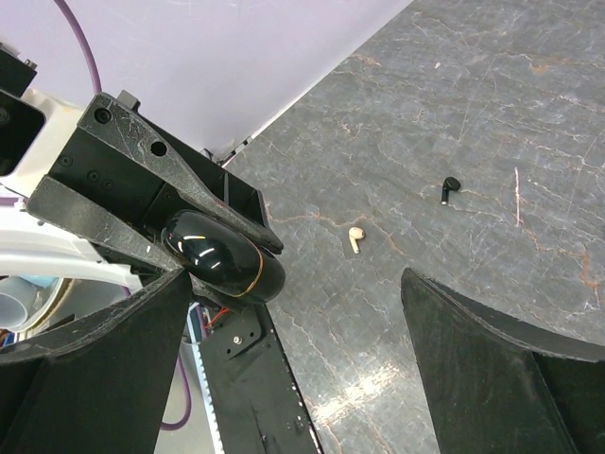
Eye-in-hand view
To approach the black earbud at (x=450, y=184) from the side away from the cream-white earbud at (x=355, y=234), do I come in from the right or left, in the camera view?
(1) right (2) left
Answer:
1
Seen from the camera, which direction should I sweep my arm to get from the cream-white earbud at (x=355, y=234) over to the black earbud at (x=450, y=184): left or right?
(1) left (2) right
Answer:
2
